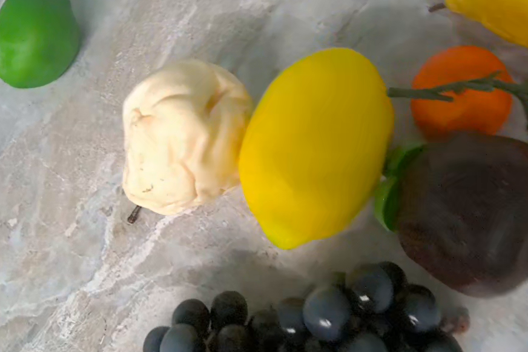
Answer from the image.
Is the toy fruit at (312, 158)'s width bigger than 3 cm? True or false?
true

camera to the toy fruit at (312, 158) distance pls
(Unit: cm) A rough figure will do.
17 cm

